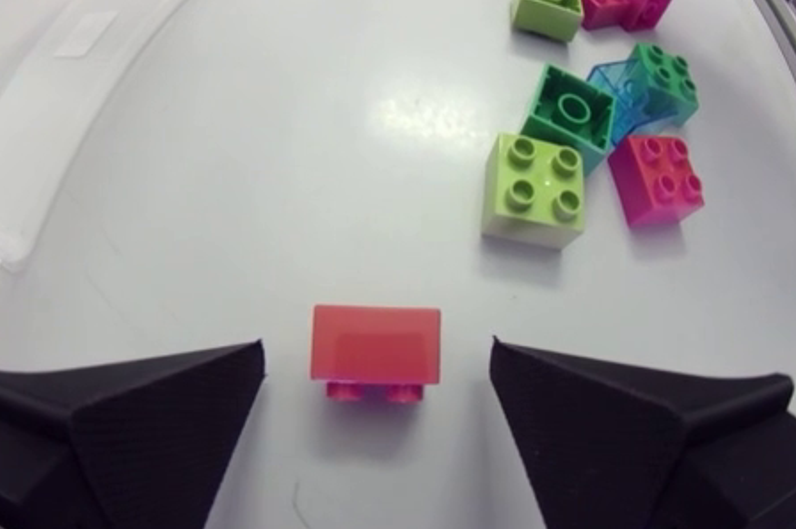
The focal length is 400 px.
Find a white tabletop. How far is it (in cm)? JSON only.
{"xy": [270, 171], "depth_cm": 14.5}
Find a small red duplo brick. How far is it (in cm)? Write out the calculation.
Location: (377, 347)
Endpoints: (312, 352), (440, 356)
Apparent size = sqrt((440 - 312)^2 + (356 - 352)^2) = 128 px
Actual size ≈ 3.1 cm
Distance from the camera = focal length * actual size / apparent size = 400 * 3.1 / 128 = 9.7 cm
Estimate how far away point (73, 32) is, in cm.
18.4
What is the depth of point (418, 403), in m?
0.120
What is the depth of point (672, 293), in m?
0.129
